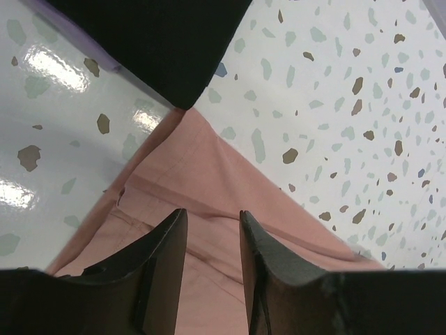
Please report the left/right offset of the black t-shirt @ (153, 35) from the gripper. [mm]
36 mm left

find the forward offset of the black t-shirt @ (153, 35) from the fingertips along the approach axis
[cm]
8.8 cm

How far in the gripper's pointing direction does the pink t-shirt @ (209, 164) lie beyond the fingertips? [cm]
7.1 cm

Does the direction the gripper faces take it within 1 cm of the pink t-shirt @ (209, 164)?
no

